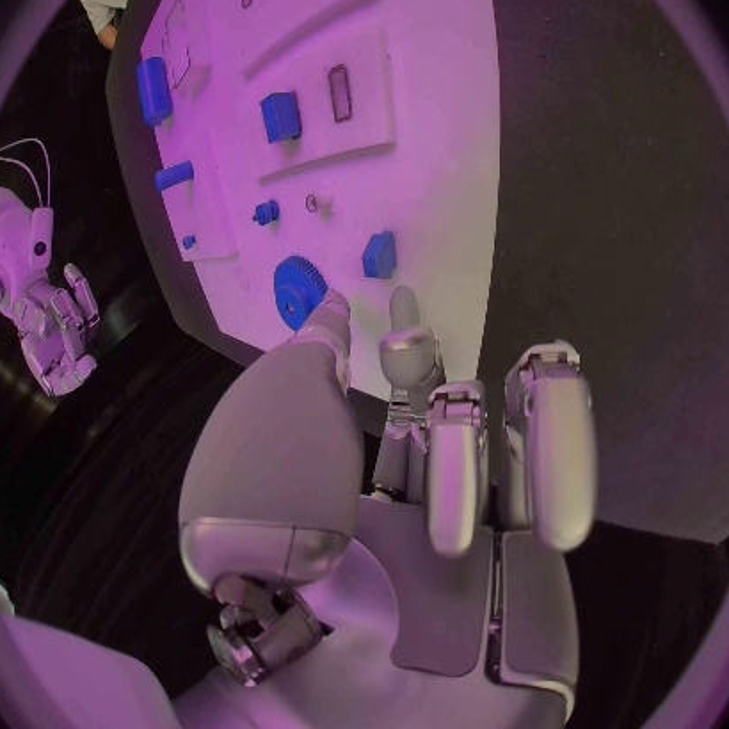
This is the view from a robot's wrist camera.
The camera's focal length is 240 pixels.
**Question:** The surface at x=379, y=253 to the gear seen at x=299, y=292, how far? Report lengths in centimeters.
**Answer:** Just about 7.9 centimeters.

**Question:** How far does the surface at x=175, y=358 lie from the point of view of this shot? Report lengths in centimeters.
**Answer:** Approximately 99.2 centimeters.

**Question:** How far apart are the surface at x=480, y=264 and the surface at x=331, y=189 in real space, point to point? Report lengths in centimeters.
**Answer:** I get 9.8 centimeters.

**Question:** Camera-to-gear seen at x=299, y=292 range? Report lengths in centimeters.
**Answer:** Looks like 17.5 centimeters.

**Question:** What's the depth to the surface at x=480, y=264? Report lengths in centimeters.
**Answer:** It's 11.5 centimeters away.

**Question:** So how far away from us is the surface at x=219, y=296 in this picture? Report lengths in centimeters.
**Answer:** It's 28.9 centimeters away.

**Question:** Can you measure the surface at x=175, y=358 to the surface at x=278, y=251? Report lengths in centimeters.
**Answer:** Around 119.5 centimeters.

